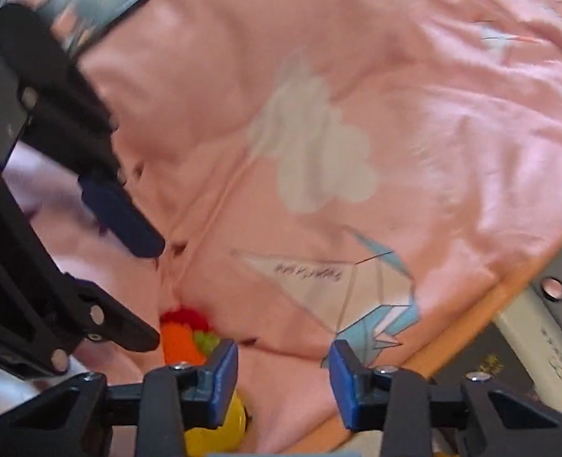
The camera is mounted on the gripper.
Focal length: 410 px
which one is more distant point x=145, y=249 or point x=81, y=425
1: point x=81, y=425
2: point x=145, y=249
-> 2
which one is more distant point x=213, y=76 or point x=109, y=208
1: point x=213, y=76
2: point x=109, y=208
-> 1
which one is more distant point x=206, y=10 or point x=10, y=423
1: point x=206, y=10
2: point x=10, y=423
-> 1
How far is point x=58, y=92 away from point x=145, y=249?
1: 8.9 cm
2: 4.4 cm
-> 1
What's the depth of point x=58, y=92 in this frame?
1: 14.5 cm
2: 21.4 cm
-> 1
